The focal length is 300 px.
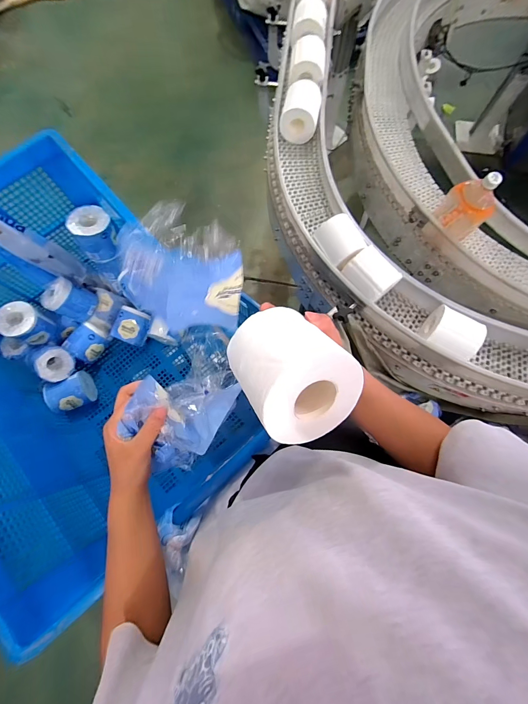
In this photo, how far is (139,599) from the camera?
1.188ft

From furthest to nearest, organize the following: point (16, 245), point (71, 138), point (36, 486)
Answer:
point (71, 138) → point (16, 245) → point (36, 486)

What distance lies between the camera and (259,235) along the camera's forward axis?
1.909 m

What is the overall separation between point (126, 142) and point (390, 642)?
2773mm

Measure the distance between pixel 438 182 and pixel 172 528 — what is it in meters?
1.122

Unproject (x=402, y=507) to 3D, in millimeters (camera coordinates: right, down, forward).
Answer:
(116, 130, 250)

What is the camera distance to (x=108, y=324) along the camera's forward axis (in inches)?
38.04

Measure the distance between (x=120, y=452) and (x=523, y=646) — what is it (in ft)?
1.168

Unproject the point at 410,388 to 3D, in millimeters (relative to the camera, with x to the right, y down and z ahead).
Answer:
(424, 105, 866)

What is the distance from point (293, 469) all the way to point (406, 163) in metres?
0.973

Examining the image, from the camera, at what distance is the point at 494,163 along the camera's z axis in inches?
75.10

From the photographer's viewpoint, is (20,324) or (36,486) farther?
(20,324)

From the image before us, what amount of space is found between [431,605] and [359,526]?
68 millimetres

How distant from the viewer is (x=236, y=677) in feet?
0.643

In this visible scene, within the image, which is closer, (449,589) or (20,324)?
(449,589)

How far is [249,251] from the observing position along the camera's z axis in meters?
1.916

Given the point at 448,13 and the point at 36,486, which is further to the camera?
the point at 448,13

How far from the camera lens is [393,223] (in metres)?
0.913

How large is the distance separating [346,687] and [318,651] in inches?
0.90

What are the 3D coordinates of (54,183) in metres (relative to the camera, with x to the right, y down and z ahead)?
(-0.509, -0.410, 0.728)

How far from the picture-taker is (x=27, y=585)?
0.500 m

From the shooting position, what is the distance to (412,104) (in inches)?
38.33

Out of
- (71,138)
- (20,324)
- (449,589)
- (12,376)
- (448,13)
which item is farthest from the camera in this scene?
(71,138)
